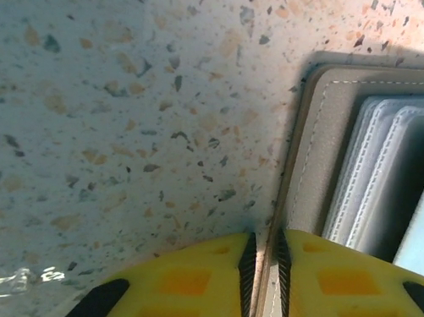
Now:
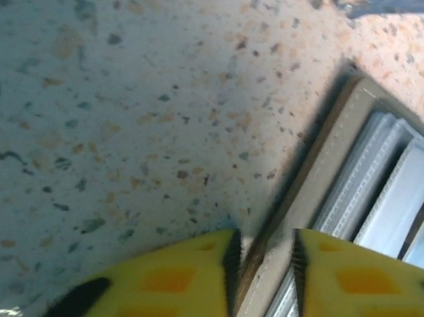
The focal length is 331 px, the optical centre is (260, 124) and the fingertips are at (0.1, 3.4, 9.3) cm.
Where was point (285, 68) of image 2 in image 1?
[391, 63]
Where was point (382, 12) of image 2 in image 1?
out of view
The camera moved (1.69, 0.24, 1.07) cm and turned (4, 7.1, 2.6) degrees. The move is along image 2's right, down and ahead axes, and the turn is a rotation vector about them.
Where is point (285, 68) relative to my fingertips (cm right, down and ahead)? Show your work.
Same point in image 1: (391, 63)
Lens distortion: small
With the camera's turn undone = (391, 63) rotated by (-4, -7.1, -2.6) degrees = (342, 84)
Parallax in x = 342 - 285 = 57 px
Pixels from centre = 342 - 260 = 82 px
Depth = (focal length × move right - pixels from centre × move ahead) / parallax = (331 × 1.69 - 82 × 1.07) / 57 = (559.39 - 87.74) / 57 = 471.65 / 57 = 8.3 cm
Right of the camera = (x - centre x) × depth / focal length = (285 - 260) × 8.3 / 331 = 0.6 cm
Down from the camera = (y - centre y) × depth / focal length = (68 - 124) × 8.3 / 331 = -1.4 cm
Offset = (right, down, depth) - fingertips = (0.6, -1.4, 8.3) - (0.1, 3.4, 9.3) = (0.5, -4.8, -1.0) cm
Between the fingers? no
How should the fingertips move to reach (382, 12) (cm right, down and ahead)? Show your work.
Same point in image 1: out of view, so can't triangulate
Estimated depth ≈ 8.1 cm
Right of the camera = (x - centre x) × depth / focal length = (382 - 260) × 8.1 / 331 = 3.0 cm
Down from the camera = (y - centre y) × depth / focal length = (12 - 124) × 8.1 / 331 = -2.7 cm
Offset = (right, down, depth) - fingertips = (3.0, -2.7, 8.1) - (0.1, 3.4, 9.3) = (2.9, -6.1, -1.2) cm
Between the fingers? no
